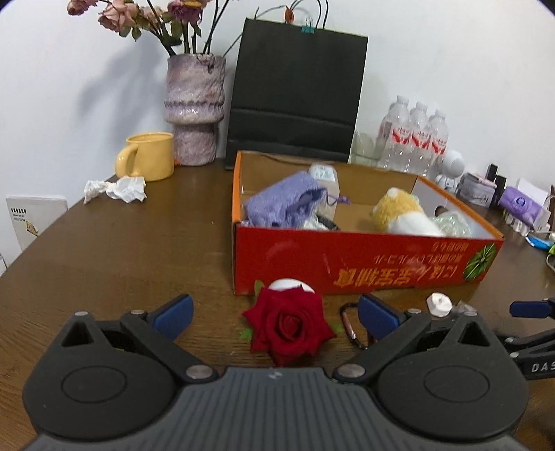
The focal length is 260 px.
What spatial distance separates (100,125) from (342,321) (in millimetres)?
736

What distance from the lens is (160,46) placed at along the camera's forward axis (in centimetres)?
46.6

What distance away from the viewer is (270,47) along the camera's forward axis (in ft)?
1.33

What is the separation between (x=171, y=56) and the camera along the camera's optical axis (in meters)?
0.40

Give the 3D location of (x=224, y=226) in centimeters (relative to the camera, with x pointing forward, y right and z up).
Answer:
(31.9, -6.4, 0.7)

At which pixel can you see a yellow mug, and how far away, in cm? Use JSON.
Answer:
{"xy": [149, 155], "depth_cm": 40.0}

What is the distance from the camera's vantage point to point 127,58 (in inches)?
18.37

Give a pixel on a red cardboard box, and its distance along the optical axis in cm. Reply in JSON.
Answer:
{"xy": [364, 264], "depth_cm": 21.1}

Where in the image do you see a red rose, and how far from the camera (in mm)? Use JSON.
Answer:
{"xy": [288, 325], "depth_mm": 156}

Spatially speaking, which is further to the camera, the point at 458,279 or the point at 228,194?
the point at 228,194

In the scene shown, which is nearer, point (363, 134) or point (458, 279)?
point (458, 279)

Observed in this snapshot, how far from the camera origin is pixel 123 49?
45.2 cm

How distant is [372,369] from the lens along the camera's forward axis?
6.0 centimetres

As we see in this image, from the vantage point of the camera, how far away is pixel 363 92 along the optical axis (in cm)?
54.4

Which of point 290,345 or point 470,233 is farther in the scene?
point 470,233

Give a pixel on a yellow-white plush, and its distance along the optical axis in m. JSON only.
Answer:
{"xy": [401, 211], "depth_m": 0.274}

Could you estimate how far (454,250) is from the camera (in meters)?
0.22

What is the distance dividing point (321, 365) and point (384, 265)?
0.10 metres

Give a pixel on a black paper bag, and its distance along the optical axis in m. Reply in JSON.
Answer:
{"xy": [295, 94], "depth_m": 0.453}

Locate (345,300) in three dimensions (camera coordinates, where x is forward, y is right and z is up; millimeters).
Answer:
(225, 64, -62)

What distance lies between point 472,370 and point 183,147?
1.820 ft

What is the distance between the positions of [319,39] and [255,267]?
464mm

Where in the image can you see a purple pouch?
(281, 201)
